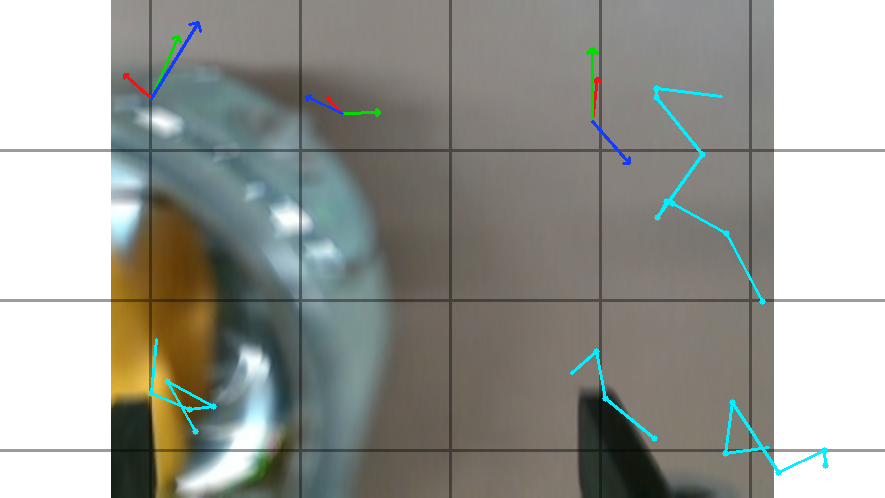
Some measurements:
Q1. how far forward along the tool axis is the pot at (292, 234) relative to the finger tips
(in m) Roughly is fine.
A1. around 0.09 m

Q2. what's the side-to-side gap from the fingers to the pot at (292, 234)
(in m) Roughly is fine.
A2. left by 0.03 m

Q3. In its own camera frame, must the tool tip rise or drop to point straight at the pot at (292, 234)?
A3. up

